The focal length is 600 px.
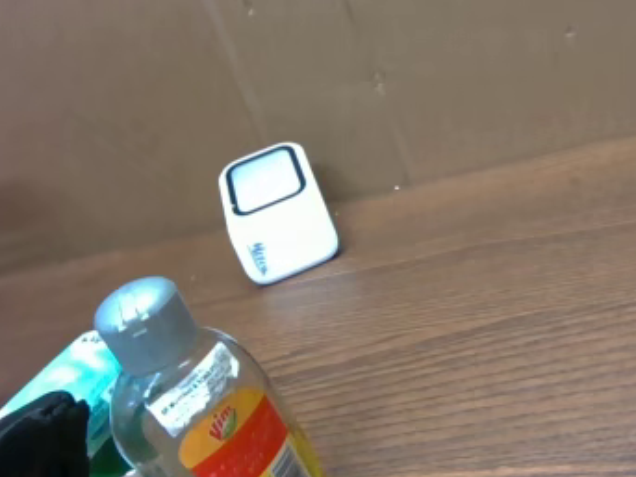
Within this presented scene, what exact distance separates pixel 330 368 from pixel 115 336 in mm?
218

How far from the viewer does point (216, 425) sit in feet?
0.793

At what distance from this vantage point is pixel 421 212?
57.8 cm

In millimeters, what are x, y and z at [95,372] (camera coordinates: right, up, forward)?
(-105, -64, 313)

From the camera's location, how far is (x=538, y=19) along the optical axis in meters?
0.521

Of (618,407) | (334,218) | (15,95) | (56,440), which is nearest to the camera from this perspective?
(56,440)

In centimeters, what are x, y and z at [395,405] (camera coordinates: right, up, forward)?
(4.9, -10.1, 36.9)

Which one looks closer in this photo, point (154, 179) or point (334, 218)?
point (334, 218)

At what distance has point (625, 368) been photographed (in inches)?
12.45

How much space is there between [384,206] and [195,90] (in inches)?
9.61

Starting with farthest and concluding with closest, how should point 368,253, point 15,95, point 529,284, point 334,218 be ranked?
point 15,95 → point 334,218 → point 368,253 → point 529,284

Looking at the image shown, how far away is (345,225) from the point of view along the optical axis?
24.36 inches

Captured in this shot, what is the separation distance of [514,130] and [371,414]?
1.132 feet

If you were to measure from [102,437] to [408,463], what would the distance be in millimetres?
153

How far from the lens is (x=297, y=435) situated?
0.284 metres

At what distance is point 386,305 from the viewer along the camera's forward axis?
464mm

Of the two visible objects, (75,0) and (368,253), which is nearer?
(368,253)

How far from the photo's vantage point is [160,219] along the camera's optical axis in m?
0.785

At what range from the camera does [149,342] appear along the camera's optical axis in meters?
0.232

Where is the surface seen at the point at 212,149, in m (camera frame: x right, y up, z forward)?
(-0.117, 0.102, 0.706)

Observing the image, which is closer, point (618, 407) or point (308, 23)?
point (618, 407)

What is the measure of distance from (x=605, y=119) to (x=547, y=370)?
320 mm

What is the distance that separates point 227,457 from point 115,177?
586 millimetres
